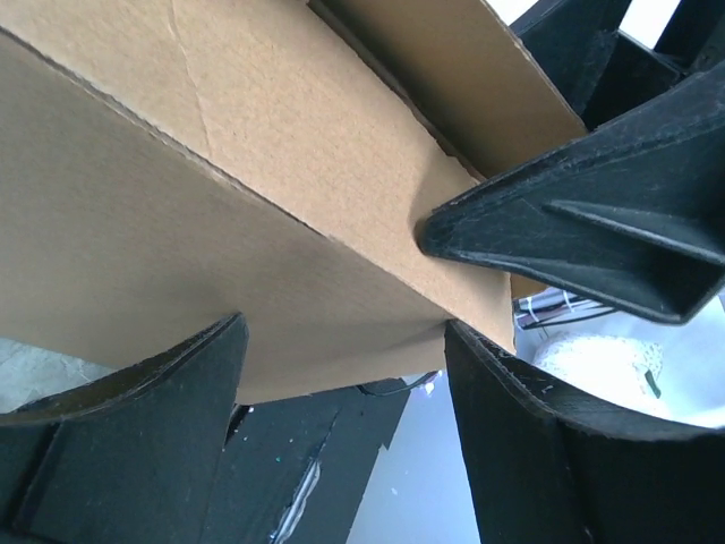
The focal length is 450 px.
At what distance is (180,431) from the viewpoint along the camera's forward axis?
9.8cm

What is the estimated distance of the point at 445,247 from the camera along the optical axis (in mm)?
127

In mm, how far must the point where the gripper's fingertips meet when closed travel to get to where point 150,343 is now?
91

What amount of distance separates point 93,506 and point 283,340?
97mm

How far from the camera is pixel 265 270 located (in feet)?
0.394

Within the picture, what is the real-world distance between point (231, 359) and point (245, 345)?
0.052 ft

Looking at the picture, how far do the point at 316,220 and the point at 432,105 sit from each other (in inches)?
2.59

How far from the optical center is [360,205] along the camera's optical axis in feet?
0.370

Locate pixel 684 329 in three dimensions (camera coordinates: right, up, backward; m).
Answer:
(0.535, -0.090, -0.724)

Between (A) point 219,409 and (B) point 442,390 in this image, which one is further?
(B) point 442,390

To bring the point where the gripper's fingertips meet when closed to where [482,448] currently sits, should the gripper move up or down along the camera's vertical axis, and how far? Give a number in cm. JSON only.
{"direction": "down", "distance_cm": 2.3}

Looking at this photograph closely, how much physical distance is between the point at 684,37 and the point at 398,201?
121mm

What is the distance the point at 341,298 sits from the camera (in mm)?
129

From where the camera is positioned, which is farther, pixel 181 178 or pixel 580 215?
pixel 580 215

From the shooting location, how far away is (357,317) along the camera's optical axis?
0.139 m

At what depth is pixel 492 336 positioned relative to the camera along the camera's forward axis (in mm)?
147

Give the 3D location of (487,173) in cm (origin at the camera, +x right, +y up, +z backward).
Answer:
(4.7, 3.8, -16.5)

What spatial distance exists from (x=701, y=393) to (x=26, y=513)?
38.98 inches

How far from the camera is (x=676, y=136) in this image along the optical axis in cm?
9.9

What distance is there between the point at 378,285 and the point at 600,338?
0.621m

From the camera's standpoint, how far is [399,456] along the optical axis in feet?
1.214

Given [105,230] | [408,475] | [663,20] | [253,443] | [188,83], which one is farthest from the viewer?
[663,20]

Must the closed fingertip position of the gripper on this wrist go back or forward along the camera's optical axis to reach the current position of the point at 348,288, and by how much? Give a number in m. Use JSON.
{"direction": "back", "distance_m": 0.026}

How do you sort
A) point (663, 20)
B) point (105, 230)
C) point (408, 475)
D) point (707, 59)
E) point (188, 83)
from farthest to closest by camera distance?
1. point (663, 20)
2. point (408, 475)
3. point (707, 59)
4. point (105, 230)
5. point (188, 83)

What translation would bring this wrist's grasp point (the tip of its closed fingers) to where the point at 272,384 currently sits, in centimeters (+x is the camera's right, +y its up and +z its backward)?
(-3.8, -3.6, -6.9)

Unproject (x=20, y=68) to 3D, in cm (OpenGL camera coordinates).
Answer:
(-5.5, 3.3, -7.1)
